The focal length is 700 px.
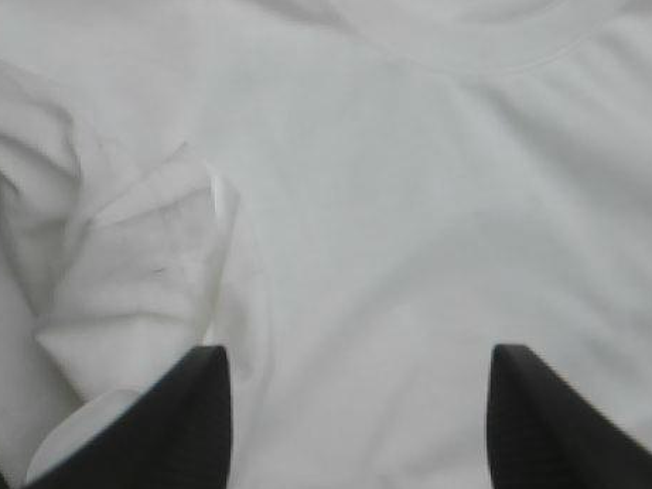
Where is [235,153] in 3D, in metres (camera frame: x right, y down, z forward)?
(-0.037, -0.037, 0.284)

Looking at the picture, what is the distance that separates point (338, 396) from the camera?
0.970ft

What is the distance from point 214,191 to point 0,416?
4.47 inches

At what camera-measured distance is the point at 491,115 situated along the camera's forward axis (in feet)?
1.002

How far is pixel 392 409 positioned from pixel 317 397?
0.033 m

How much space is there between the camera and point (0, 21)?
0.261 meters

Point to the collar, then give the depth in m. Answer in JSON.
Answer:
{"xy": [507, 41], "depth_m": 0.305}

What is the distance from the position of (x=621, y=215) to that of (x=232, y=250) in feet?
0.590

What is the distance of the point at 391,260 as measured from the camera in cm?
30.0

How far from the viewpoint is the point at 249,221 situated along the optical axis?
11.33 inches

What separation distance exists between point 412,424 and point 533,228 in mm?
102

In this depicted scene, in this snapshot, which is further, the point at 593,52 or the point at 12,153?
the point at 593,52

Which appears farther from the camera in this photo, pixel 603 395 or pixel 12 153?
pixel 603 395

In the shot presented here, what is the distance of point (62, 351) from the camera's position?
0.251m

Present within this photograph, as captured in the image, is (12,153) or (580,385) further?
(580,385)

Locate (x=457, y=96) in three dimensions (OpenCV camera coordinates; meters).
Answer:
(0.058, -0.065, 0.302)

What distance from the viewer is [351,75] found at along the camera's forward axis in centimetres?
29.2

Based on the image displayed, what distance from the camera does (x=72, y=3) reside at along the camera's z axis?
0.266 meters
